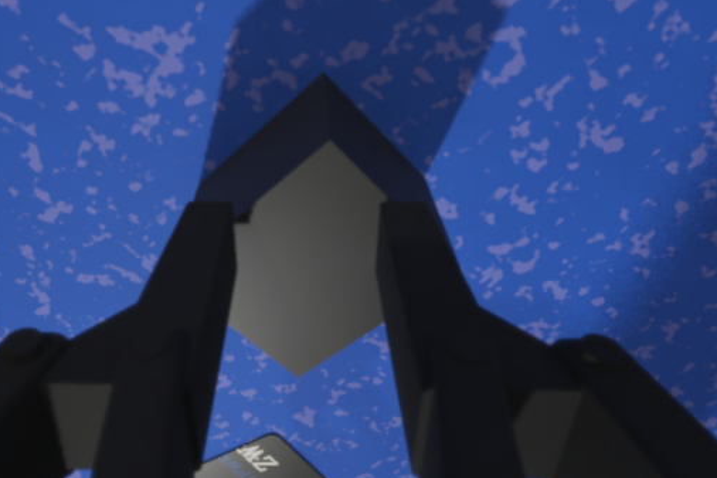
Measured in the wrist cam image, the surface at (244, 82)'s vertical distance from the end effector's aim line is 14 mm up.
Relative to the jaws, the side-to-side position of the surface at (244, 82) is 15 mm to the left.
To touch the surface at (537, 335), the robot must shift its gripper 73 mm to the right, 67 mm down and 46 mm forward.
